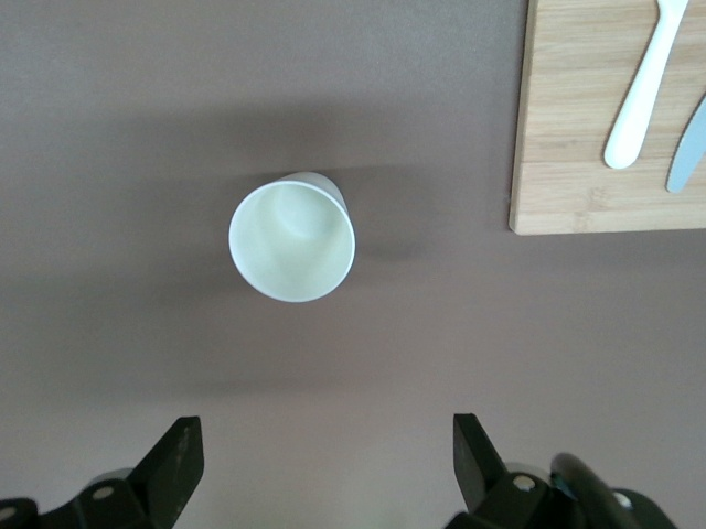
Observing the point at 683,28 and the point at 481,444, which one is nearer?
the point at 481,444

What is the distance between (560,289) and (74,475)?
1.693 feet

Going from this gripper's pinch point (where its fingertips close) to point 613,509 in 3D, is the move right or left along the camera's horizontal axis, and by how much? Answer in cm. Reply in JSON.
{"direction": "right", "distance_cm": 6.7}

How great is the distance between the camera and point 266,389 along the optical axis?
1.302ft

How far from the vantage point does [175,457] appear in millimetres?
127

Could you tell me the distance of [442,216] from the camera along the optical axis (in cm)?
33.0

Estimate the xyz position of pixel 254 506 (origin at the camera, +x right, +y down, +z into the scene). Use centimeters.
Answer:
(-11.0, 26.1, 46.0)

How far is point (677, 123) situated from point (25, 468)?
0.659 metres

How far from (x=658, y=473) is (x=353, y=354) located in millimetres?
345

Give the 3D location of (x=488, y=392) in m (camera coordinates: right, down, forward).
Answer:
(0.123, 0.118, 0.396)

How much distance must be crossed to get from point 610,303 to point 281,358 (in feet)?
0.942

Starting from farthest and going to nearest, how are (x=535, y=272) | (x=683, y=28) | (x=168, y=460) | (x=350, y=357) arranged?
(x=350, y=357) → (x=535, y=272) → (x=683, y=28) → (x=168, y=460)

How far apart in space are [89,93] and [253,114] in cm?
11.5

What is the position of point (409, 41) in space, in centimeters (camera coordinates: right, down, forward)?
(3.6, -15.0, 28.2)

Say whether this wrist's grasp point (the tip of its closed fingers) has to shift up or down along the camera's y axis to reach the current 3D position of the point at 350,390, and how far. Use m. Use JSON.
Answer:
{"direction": "down", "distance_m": 0.056}

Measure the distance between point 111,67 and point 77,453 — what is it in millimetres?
376

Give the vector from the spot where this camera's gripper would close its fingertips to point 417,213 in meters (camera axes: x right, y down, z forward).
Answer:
(0.059, -0.101, 0.165)

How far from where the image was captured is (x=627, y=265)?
1.127ft

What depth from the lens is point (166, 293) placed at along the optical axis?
1.176ft

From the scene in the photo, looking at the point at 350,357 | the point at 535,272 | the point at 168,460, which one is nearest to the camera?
the point at 168,460

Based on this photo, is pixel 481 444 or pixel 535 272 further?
pixel 535 272

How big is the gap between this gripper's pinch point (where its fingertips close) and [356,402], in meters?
0.248

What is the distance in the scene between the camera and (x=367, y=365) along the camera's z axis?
15.15 inches

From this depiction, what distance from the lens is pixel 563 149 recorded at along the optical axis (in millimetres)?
295

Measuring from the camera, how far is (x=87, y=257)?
346 mm

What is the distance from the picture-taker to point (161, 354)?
0.383m

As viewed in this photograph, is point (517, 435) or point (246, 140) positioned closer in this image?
point (246, 140)
